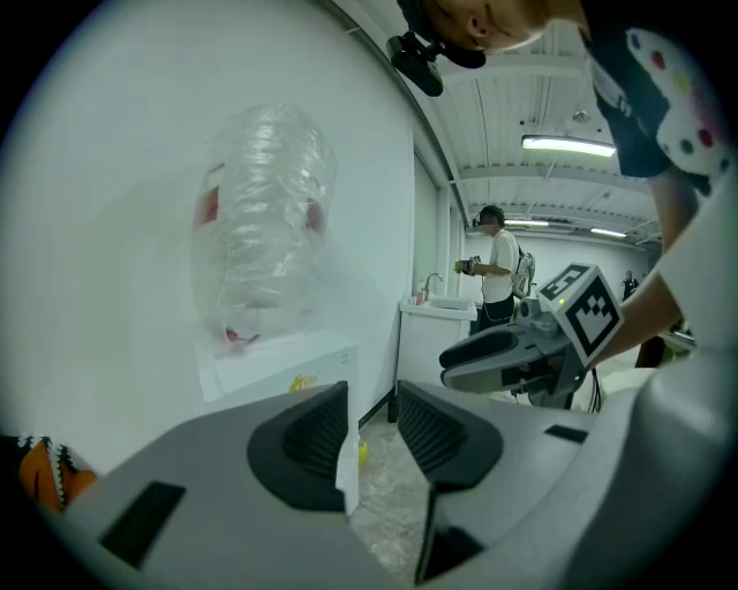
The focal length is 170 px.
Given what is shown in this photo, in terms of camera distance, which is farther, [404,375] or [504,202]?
[504,202]

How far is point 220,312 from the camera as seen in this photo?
234 mm

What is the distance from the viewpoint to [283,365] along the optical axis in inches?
9.58

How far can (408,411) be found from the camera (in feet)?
0.271

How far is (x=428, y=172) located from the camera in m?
2.326

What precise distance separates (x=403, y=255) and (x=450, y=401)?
1.203 m

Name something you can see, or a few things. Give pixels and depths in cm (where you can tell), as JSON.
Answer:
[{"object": "dispenser", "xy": [283, 368], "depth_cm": 23.8}, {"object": "person", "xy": [498, 263]}]

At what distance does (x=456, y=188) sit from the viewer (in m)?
2.995

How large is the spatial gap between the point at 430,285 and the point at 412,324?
2.175 ft

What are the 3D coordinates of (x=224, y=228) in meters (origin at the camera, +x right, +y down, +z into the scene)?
(-0.219, -0.102, 0.207)

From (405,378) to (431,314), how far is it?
1.804ft

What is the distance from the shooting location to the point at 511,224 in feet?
12.661

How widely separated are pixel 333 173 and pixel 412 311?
99.4 cm

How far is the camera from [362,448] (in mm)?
707

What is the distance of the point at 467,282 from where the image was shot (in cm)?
377.4

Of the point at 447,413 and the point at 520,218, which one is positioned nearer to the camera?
the point at 447,413

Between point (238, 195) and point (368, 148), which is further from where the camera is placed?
point (368, 148)

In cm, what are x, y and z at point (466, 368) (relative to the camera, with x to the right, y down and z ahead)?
(9.7, 7.2, 15.3)
